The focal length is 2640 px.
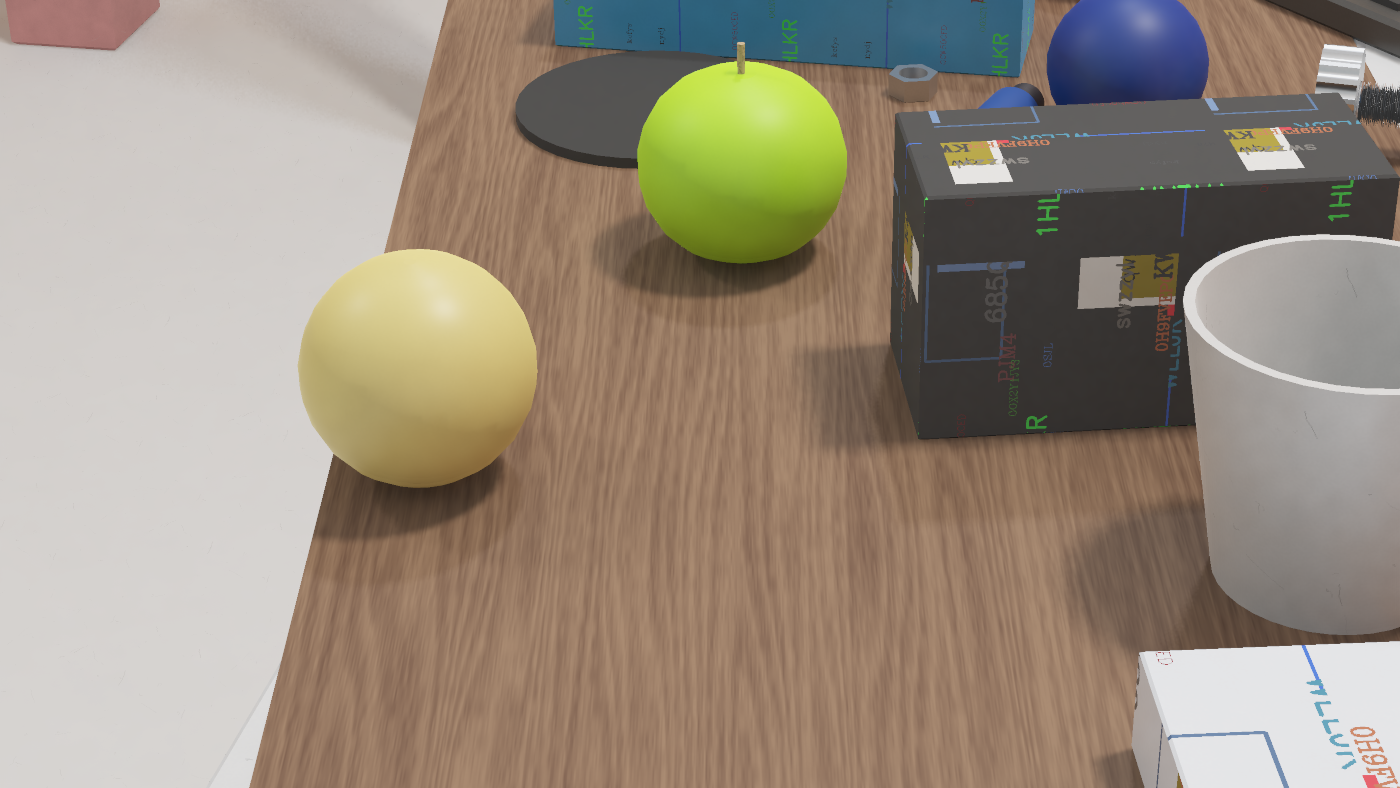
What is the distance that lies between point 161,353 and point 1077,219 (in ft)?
4.779

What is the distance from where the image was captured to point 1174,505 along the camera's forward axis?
0.736 meters

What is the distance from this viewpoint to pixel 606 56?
1.015 metres

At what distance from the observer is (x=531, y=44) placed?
103.8 cm

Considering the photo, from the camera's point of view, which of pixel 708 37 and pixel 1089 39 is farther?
pixel 708 37

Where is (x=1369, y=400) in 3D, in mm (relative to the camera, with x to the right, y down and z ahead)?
(160, 2, 631)

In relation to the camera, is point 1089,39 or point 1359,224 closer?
point 1359,224

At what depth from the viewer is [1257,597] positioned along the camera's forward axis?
0.685 m

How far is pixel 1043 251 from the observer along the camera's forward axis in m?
0.740

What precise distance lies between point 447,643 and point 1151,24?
0.370m

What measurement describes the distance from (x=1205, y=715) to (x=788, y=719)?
0.347 ft

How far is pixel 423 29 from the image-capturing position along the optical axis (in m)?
2.681

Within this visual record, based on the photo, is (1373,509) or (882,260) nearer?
(1373,509)

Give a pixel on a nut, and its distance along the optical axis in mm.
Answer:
[913, 83], 978 mm

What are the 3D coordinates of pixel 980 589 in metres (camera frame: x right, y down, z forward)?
(0.074, 0.052, 0.701)

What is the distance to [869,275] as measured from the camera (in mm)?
860

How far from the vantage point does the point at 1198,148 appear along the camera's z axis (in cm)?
75.5

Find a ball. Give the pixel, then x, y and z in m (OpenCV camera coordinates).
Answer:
[417, 368], at (-0.076, -0.007, 0.709)

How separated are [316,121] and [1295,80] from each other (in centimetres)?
160.6
